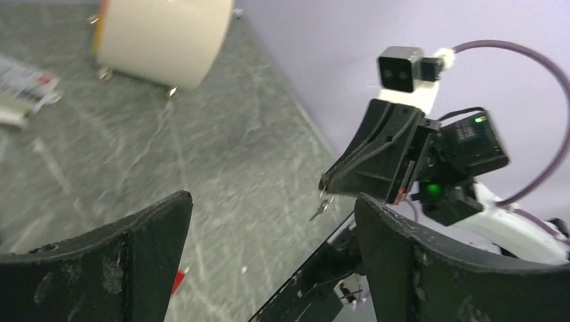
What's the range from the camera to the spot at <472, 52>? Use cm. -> 60.4 cm
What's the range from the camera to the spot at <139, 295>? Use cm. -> 9.5 cm
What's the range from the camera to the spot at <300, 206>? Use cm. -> 68.8 cm
